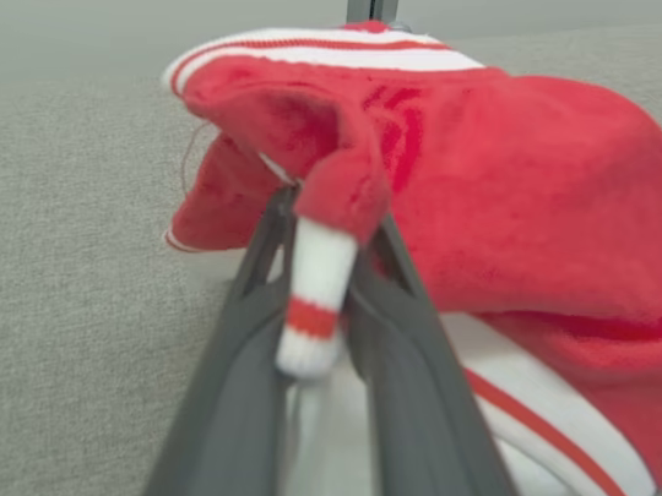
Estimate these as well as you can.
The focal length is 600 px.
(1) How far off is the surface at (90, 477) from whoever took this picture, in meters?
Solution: It's about 0.189 meters away.
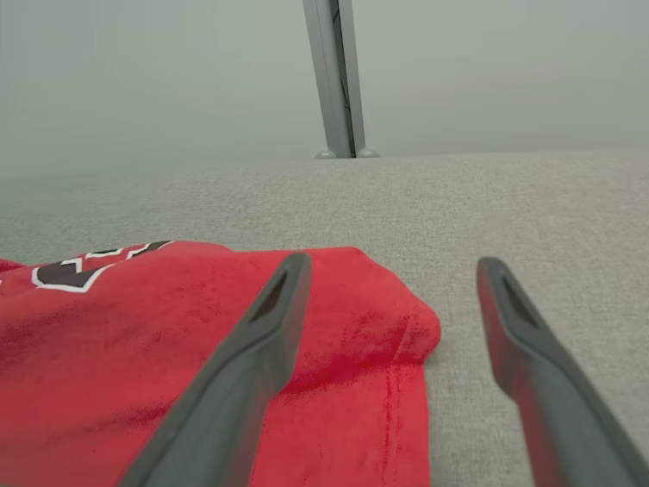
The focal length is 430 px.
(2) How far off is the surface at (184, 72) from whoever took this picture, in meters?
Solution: It's about 0.675 meters away.
